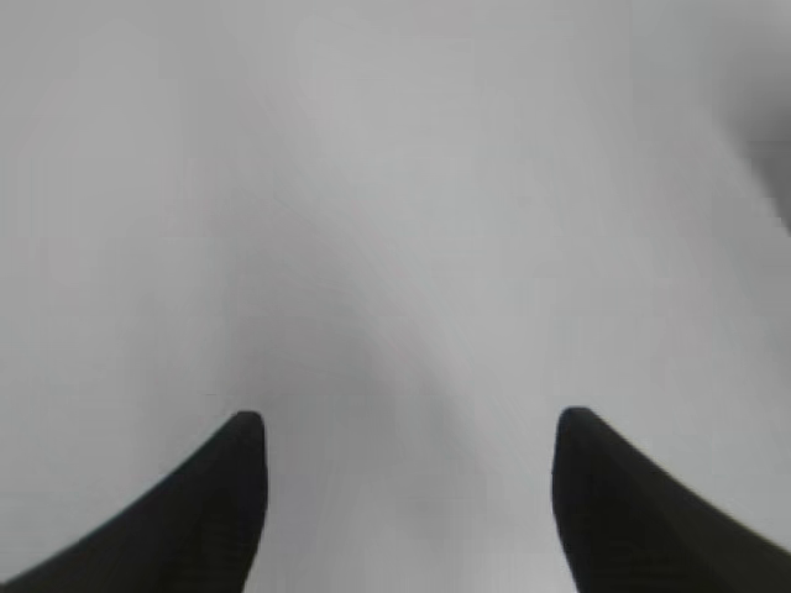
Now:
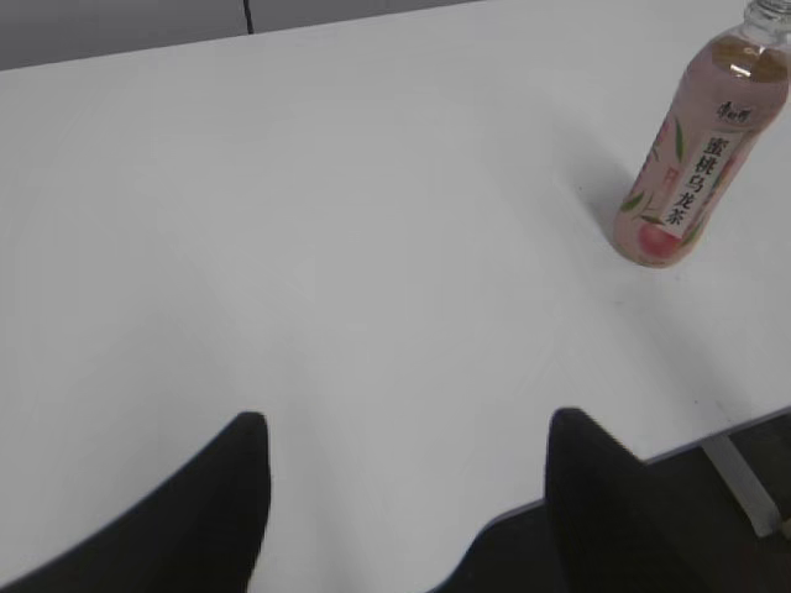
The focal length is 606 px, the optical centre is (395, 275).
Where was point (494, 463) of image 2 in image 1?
out of view
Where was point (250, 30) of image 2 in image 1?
out of view
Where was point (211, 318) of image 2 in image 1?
[150, 421]
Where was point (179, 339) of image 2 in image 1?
[107, 463]
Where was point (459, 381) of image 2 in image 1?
[538, 521]
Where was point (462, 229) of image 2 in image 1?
[533, 215]
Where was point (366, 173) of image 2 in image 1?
[370, 114]
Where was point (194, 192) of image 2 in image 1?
[105, 178]
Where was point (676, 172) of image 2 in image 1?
out of view
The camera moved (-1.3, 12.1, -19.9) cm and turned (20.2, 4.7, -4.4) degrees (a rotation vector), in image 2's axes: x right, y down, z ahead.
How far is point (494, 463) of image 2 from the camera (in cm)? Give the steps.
In image 1: out of view, so can't triangulate
Depth by eye ≈ 37.3 cm
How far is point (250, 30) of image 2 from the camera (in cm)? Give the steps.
In image 1: out of view, so can't triangulate
Depth by eye ≈ 75.0 cm
